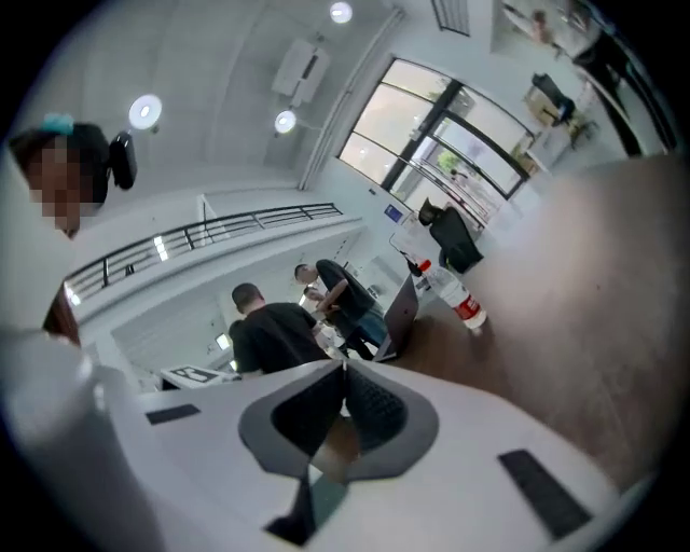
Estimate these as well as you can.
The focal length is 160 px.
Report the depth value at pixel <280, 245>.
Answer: 2414 millimeters
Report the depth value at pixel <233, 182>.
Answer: 3274 millimeters
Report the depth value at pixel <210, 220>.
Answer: 2349 millimeters
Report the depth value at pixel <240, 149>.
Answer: 3103 millimeters
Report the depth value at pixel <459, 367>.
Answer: 301 millimeters
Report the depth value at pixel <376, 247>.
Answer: 4444 millimeters
